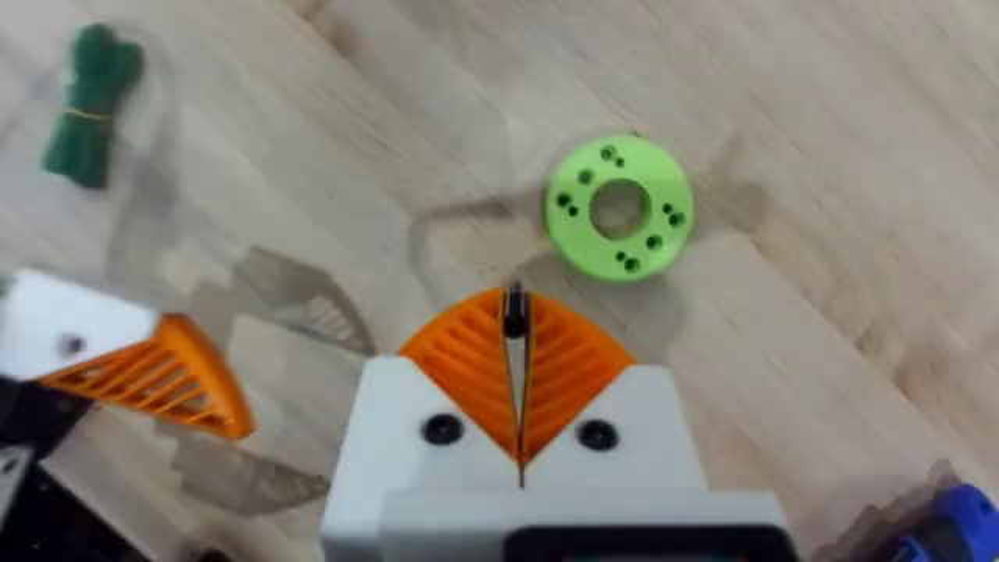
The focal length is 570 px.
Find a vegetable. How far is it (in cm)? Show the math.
Pixel: (86, 100)
Endpoints: (70, 178), (115, 31)
Size in pixels = √((115 − 70)² + (178 − 31)²) = 154 px
Real size ≈ 9.6 cm
Distance from the camera = focal length × real size ÷ size in pixels = 570 × 9.6 ÷ 154 = 35.5 cm
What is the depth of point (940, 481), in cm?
38.3
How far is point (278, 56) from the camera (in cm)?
36.0
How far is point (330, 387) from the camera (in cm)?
38.9
